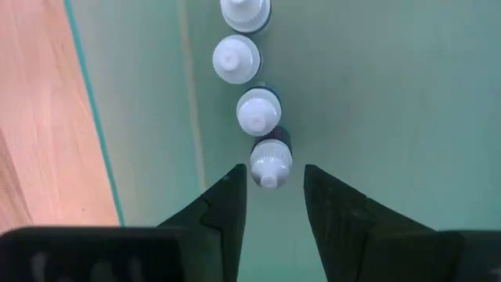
Set the gripper width for the tiny bottle near x=258, y=105: how wide is it? Report lengths in cm. Answer in JSON. Answer: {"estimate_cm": 1.7}
What is the Euclidean distance between the tiny bottle near x=258, y=105 and the white cap near x=236, y=56? Report lengths in cm. Answer in JSON. Answer: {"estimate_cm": 1.8}
From the camera, how far is the white cap near x=236, y=56? Report lengths in cm. Answer in JSON. Answer: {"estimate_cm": 8.4}
